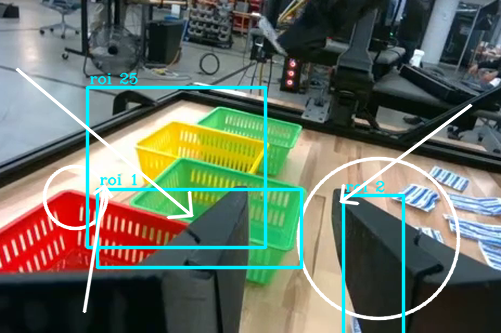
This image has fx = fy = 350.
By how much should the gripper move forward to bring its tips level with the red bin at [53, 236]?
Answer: approx. 17 centimetres
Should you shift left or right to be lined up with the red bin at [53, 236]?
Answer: left
